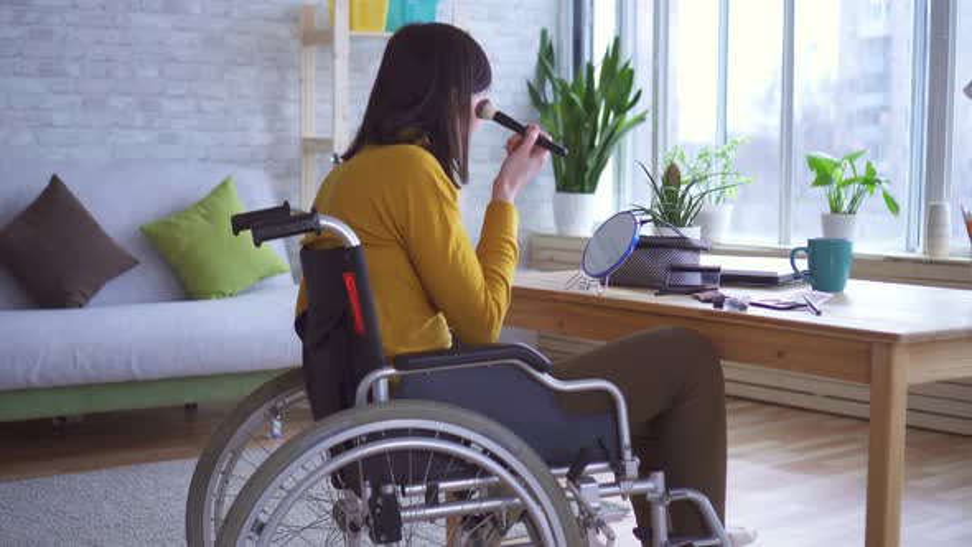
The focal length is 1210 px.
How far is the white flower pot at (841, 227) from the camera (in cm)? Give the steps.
Opposite edges: (821, 224), (856, 224)
Physical span ≈ 11.9 cm
Span in pixels = 856 − 821 = 35 px
Distance from the camera = focal length × physical span ÷ span in pixels = 1210 × 11.9 ÷ 35 = 411.4 cm
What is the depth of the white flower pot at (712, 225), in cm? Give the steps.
Opposite edges: (714, 204), (714, 242)
Physical span ≈ 14.9 cm
Span in pixels = 242 − 204 = 38 px
Distance from the camera = focal length × physical span ÷ span in pixels = 1210 × 14.9 ÷ 38 = 474.4 cm
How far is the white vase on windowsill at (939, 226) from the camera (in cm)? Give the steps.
Opposite edges: (939, 201), (936, 257)
Physical span ≈ 18.2 cm
Span in pixels = √((939 − 936)² + (257 − 201)²) = 56 px
Distance from the camera = focal length × physical span ÷ span in pixels = 1210 × 18.2 ÷ 56 = 393.2 cm
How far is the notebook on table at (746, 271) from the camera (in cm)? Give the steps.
Opposite edges: (700, 261), (789, 264)
Physical span ≈ 17.8 cm
Span in pixels = √((789 − 700)² + (264 − 261)²) = 89 px
Distance from the camera = focal length × physical span ÷ span in pixels = 1210 × 17.8 ÷ 89 = 242.0 cm
